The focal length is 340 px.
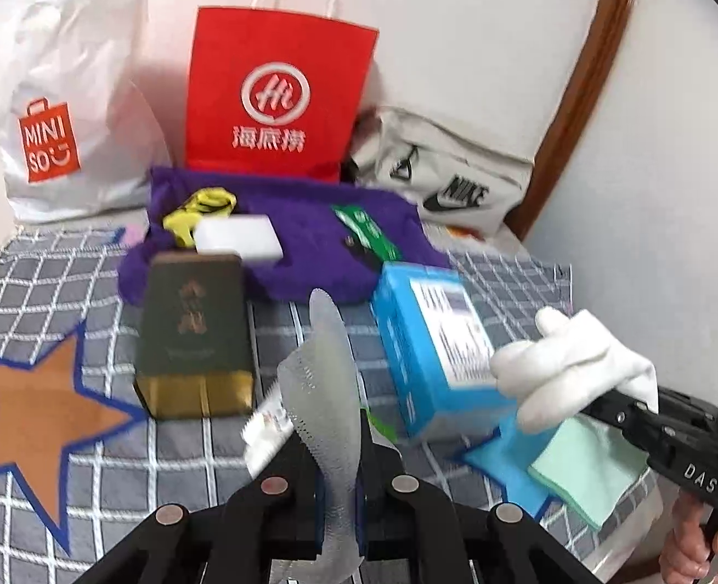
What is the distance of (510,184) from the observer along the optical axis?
1.826ft

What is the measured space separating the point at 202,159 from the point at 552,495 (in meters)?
0.57

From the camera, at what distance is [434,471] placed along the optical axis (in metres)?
0.24

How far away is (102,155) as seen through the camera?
278mm

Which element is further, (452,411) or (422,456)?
(422,456)

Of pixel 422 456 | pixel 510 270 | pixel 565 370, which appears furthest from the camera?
pixel 510 270

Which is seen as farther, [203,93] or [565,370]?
[203,93]

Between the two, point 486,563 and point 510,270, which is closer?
point 486,563

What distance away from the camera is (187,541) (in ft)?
0.17

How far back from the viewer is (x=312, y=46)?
336mm

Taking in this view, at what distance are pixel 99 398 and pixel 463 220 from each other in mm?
566

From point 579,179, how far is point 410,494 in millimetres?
797

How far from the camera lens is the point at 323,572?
3.42 inches

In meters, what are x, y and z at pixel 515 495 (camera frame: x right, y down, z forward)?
(0.143, 0.173, 0.235)

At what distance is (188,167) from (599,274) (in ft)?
2.55

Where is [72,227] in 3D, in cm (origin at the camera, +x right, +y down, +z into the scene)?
(-35.5, -9.6, 30.7)

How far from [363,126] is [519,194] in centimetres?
31.3

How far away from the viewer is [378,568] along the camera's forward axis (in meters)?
0.17

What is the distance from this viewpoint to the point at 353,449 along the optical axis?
3.25 inches

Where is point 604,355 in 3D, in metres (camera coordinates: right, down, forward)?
(0.121, 0.026, 0.131)

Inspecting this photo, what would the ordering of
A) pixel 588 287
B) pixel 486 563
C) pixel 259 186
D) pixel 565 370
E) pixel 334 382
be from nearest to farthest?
pixel 486 563, pixel 334 382, pixel 565 370, pixel 259 186, pixel 588 287

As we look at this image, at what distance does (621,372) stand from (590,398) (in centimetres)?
2.6

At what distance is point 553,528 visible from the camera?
0.21 meters
